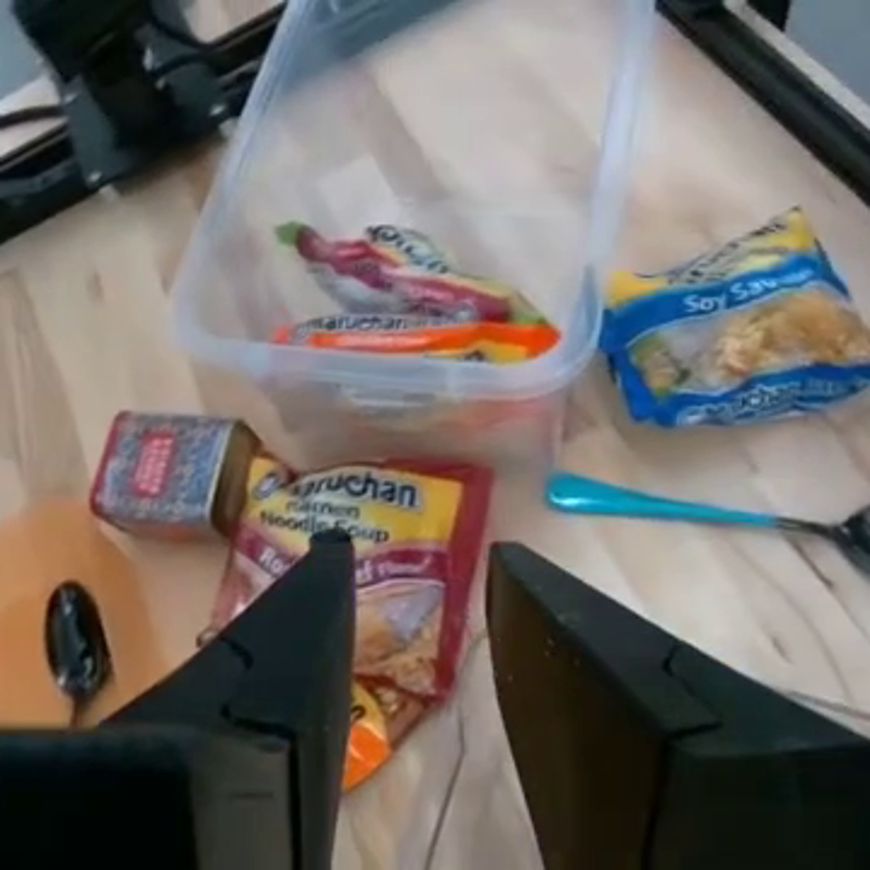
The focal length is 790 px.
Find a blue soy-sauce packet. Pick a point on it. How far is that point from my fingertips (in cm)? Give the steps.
Where the fingertips would meet: pixel (427, 574), depth ≈ 10.9 cm
Blue soy-sauce packet: pixel (747, 327), depth ≈ 38.8 cm
Forward = object depth - fingertip depth = 38.8 - 10.9 = 27.9 cm
Right of the fingertips ≈ 18.5 cm
Down from the fingertips ≈ -7.4 cm
Total distance = √(forward² + right² + down²) = √(27.9² + 18.5² + (-7.4)²) = 34.3 cm
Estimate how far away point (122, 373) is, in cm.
54.3
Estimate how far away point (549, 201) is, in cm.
50.9
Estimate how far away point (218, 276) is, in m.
0.371
